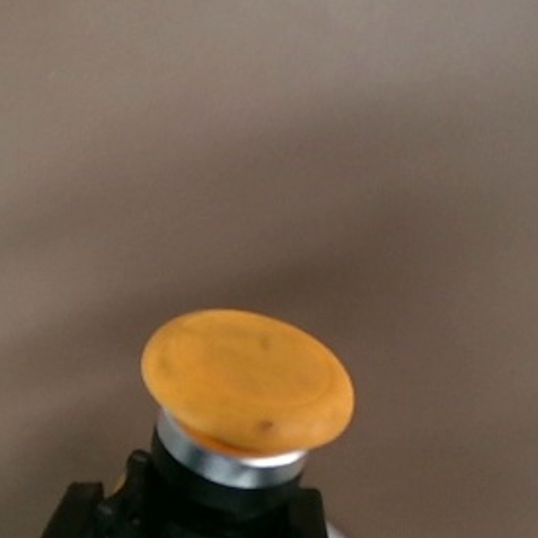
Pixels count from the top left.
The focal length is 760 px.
Query: Give me the width of the round yellow-orange cap, please. Give it in centimeters. Roughly is fine. Tell me briefly.
Result: The width of the round yellow-orange cap is 4 cm.
Query: distance camera the round yellow-orange cap
Give it in centimeters. Roughly is fine. Tell me briefly.
Result: Measured from the camera, the round yellow-orange cap is 14 cm away.
